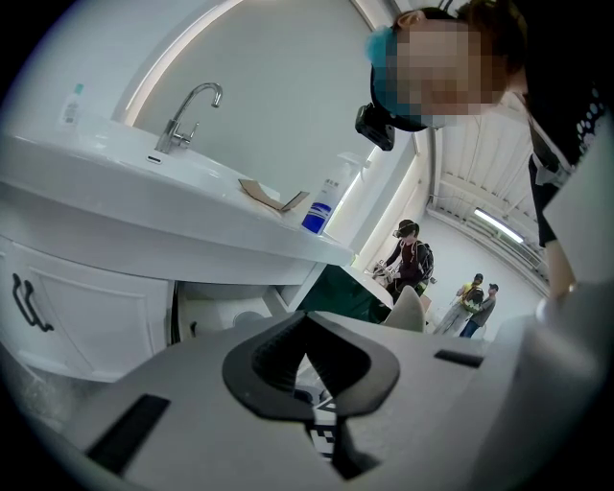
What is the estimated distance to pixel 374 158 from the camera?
1.245m

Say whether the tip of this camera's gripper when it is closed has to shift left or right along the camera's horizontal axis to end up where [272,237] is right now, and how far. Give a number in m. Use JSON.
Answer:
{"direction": "left", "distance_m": 0.052}

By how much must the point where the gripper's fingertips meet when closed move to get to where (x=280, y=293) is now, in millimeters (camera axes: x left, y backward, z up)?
(79, -296, -93)

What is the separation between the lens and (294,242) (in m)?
0.224

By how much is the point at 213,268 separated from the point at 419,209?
12.927 feet

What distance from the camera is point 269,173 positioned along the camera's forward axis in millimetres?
822

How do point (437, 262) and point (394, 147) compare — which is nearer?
point (394, 147)

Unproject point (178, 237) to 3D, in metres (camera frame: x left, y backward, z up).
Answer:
(0.161, -0.150, 0.009)

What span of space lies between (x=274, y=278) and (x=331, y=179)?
27.4cm

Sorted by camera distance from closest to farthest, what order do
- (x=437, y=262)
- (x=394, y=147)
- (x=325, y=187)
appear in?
(x=325, y=187), (x=394, y=147), (x=437, y=262)

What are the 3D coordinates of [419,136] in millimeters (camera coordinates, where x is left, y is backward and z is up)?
(-1679, -1471, 1573)

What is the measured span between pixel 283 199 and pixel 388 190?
5.382 ft

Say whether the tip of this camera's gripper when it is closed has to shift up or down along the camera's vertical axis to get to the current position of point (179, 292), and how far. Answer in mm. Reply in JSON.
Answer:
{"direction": "down", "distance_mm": 50}

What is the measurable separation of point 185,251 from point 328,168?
114.9 cm

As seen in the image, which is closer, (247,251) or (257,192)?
(247,251)

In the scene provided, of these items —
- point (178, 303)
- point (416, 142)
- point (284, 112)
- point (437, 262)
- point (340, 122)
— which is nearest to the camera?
point (178, 303)

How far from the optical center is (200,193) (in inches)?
4.58

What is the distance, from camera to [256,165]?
75.2 centimetres

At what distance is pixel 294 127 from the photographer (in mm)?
736

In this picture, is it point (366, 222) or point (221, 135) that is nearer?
point (221, 135)

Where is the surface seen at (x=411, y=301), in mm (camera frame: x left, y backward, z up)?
(-367, -412, -199)

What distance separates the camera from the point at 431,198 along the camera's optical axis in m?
2.915

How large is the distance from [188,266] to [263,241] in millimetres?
122

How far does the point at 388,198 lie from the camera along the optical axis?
1933mm

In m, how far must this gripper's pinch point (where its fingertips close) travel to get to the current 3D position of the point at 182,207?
0.152

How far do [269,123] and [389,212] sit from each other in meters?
2.139

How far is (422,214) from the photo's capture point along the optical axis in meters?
3.188
